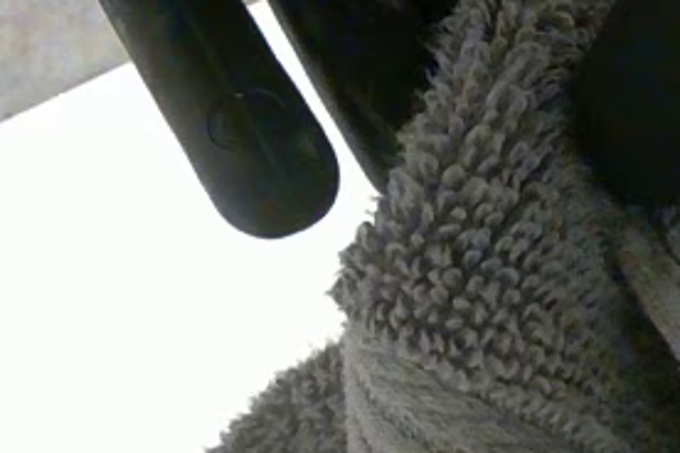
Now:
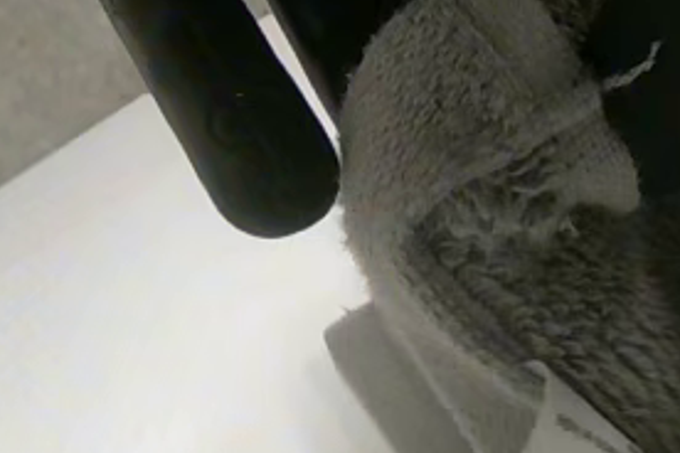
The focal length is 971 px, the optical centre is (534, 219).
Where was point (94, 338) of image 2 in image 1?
out of view
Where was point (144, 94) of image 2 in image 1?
out of view
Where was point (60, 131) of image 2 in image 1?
out of view
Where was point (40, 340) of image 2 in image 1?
out of view
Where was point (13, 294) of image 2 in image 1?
out of view
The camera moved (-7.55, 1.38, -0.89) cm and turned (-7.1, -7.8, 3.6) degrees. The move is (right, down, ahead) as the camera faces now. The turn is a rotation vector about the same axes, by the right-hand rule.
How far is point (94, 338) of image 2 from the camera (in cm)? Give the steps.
Match in image 1: out of view, so can't triangulate
Depth by eye ≈ 39.9 cm
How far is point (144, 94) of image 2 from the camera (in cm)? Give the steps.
Match in image 1: out of view, so can't triangulate
Depth by eye ≈ 63.9 cm
